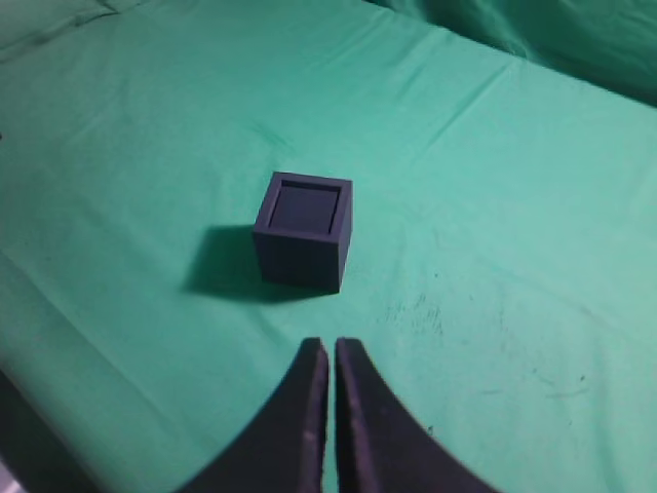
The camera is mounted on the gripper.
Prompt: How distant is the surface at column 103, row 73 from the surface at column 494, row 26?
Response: 61.8 centimetres

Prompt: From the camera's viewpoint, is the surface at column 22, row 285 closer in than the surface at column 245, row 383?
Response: No

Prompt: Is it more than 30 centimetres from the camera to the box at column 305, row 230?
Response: Yes

